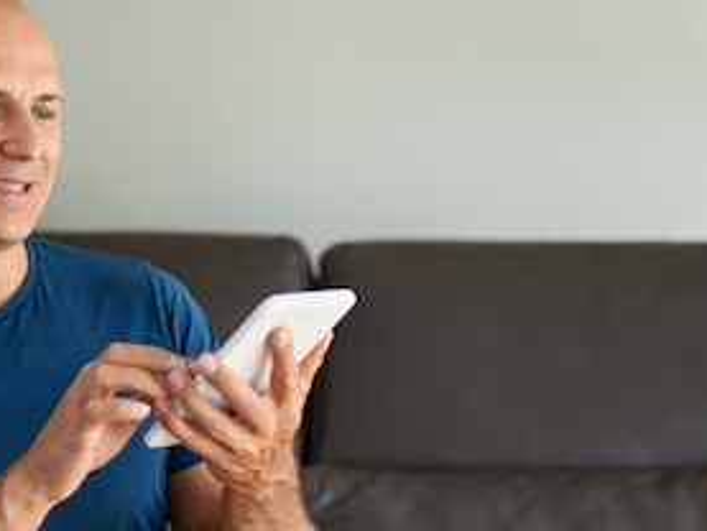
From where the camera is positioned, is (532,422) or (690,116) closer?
(532,422)

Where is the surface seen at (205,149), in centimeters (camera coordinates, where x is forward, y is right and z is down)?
(264, -21, -16)

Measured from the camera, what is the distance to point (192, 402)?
127 cm

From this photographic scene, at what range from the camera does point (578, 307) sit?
227cm

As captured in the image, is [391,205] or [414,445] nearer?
[414,445]

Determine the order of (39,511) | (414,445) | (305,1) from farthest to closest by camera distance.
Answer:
(305,1) → (414,445) → (39,511)

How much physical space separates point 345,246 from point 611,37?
1.79ft

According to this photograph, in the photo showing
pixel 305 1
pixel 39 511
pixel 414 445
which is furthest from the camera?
pixel 305 1

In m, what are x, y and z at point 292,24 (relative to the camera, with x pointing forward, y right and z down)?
(2.62, -0.08, -0.33)

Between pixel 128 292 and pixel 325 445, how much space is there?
666mm

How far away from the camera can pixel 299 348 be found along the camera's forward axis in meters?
1.32

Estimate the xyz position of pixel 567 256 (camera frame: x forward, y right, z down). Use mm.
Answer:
(2302, 255, -11)

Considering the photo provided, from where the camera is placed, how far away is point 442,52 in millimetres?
2620

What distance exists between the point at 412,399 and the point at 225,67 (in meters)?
0.64

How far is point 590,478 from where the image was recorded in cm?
215

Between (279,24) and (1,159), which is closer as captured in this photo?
(1,159)

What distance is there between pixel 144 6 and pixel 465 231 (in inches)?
21.4

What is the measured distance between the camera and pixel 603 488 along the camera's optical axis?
83.5 inches

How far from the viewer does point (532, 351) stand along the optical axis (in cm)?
225

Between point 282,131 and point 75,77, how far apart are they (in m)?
0.30

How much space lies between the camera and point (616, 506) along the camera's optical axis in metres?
2.10

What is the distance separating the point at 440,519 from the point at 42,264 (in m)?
0.66

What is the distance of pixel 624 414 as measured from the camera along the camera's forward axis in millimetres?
2215
